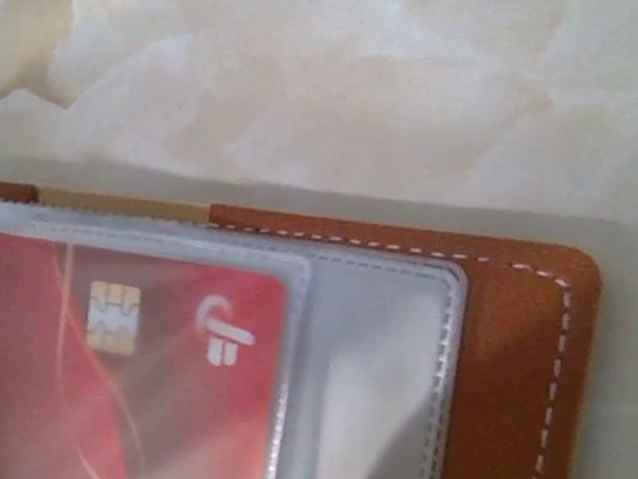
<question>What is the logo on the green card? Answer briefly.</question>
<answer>The card is red; its logo is white and curved.</answer>
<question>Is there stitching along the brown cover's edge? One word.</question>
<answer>Yes</answer>
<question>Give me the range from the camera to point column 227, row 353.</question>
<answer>96 mm</answer>
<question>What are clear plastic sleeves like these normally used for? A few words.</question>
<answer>Holding and protecting cards</answer>
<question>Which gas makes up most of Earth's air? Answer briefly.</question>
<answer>Nitrogen</answer>
